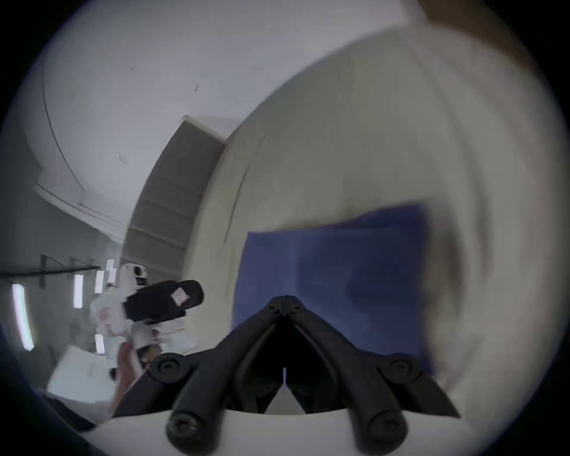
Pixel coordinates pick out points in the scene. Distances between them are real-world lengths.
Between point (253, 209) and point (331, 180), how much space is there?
8.12 inches

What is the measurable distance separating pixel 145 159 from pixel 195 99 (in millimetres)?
1030

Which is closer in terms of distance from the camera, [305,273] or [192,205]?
[305,273]

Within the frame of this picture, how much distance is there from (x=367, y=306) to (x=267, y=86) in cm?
104.7

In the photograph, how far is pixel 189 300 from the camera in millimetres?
173

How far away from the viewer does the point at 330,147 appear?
251mm

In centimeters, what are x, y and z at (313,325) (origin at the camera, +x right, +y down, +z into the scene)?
(1.4, 4.7, 7.2)

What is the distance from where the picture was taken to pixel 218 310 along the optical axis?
360 mm

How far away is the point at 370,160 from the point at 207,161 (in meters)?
1.02

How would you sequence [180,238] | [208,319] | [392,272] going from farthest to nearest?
[180,238] → [208,319] → [392,272]

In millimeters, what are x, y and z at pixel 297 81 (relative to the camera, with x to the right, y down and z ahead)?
(51, -622, 534)

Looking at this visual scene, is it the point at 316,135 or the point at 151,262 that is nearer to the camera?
the point at 316,135

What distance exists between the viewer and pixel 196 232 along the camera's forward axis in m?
0.80

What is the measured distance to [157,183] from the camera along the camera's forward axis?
72.5 centimetres

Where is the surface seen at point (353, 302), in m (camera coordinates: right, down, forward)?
(0.068, 0.074, 0.149)

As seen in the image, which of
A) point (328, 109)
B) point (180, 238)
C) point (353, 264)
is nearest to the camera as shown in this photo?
point (353, 264)

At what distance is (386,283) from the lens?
132 mm

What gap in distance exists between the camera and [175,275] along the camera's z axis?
0.73 metres

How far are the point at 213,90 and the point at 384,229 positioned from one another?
3.734 feet

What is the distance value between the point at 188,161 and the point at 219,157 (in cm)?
21.8

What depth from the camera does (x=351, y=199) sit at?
193 mm

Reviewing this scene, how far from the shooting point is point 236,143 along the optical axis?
80.7cm

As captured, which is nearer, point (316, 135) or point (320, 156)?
point (320, 156)
